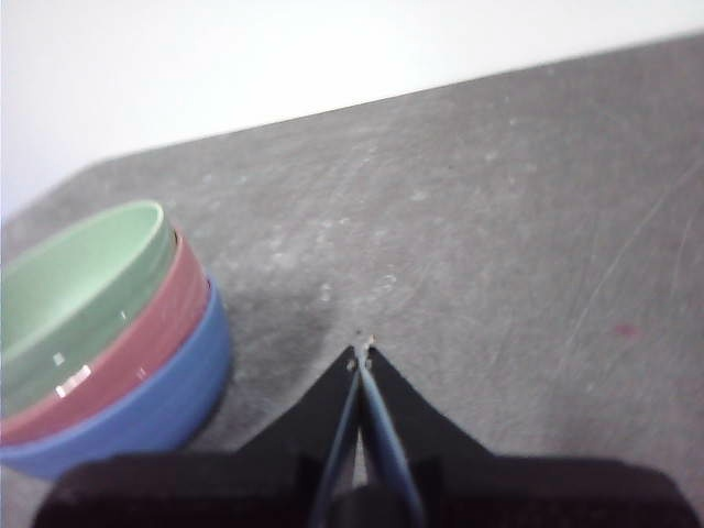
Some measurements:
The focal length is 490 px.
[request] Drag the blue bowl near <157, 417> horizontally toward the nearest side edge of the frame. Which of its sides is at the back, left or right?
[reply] right
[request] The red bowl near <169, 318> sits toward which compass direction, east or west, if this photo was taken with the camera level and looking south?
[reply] east
